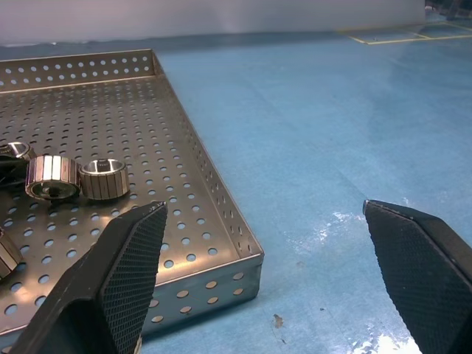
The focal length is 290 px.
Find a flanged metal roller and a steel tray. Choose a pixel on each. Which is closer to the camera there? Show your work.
Flanged metal roller: at (104, 176), depth ≈ 21.4 cm
Steel tray: at (84, 108), depth ≈ 35.1 cm
Depths: 21.4 < 35.1
Closer to the camera: flanged metal roller
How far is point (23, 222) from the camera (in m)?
0.212
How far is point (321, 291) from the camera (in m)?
0.189
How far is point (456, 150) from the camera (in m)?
0.332
